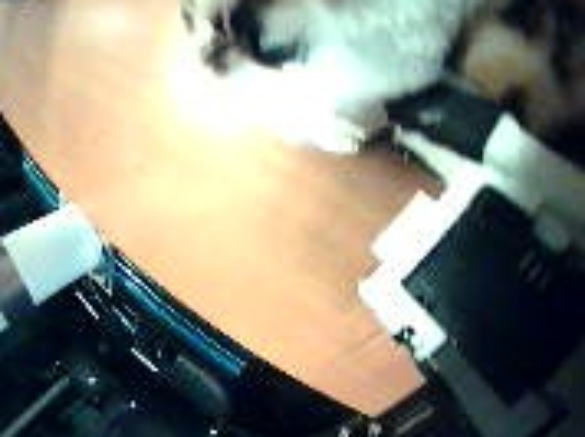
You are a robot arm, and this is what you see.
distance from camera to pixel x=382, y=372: 151mm
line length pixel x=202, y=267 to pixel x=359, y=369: 137mm
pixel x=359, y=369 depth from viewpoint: 157mm
